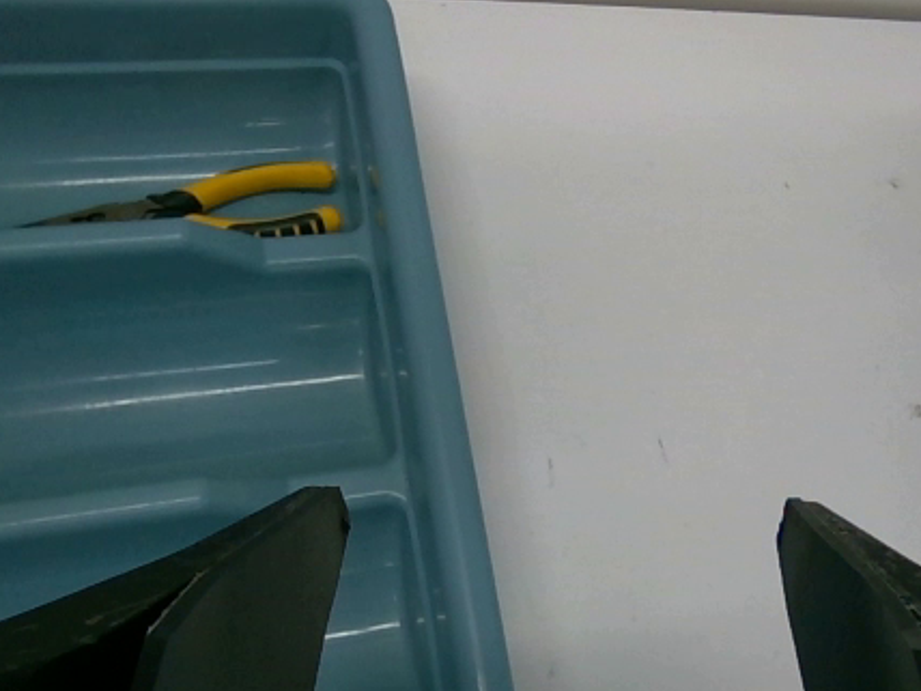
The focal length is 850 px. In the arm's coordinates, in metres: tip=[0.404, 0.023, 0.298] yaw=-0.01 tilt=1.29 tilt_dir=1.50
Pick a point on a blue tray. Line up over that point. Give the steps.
Blue tray: at (119, 388)
Going straight down, the gripper lands at: (466, 654)
Offset right in the picture ≈ -0.167 m
Offset up in the picture ≈ 0.122 m
Picture right, in the arm's axes = (cos(yaw), sin(yaw)) = (cos(-0.01), sin(-0.01)) = (1.000, -0.010)
Picture up, in the arm's axes = (-sin(yaw), cos(yaw)) = (0.010, 1.000)
Move = offset right · picture right + offset up · picture up = -0.167 · (1.000, -0.010) + 0.122 · (0.010, 1.000) = (-0.166, 0.124) m
Target = tip + move = (0.404, 0.023) + (-0.166, 0.124) = (0.238, 0.147) m
Distance to move = √((-0.166)² + 0.124²) = 0.207 m
Lined up before the move (within 0.02 m)? 0.207 ≥ 0.02, so no
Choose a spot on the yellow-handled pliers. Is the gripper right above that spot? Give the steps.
Yellow-handled pliers: at (315, 175)
Going straight down, the gripper lands at: (466, 654)
Offset right in the picture ≈ -0.095 m
Offset up in the picture ≈ 0.253 m
Picture right, in the arm's axes = (cos(yaw), sin(yaw)) = (cos(-0.01), sin(-0.01)) = (1.000, -0.010)
Picture up, in the arm's axes = (-sin(yaw), cos(yaw)) = (0.010, 1.000)
Move = offset right · picture right + offset up · picture up = -0.095 · (1.000, -0.010) + 0.253 · (0.010, 1.000) = (-0.092, 0.254) m
Target = tip + move = (0.404, 0.023) + (-0.092, 0.254) = (0.312, 0.277) m
Distance to move = √((-0.092)² + 0.254²) = 0.270 m
Lined up (within 0.02 m)? 0.270 ≥ 0.02, so no
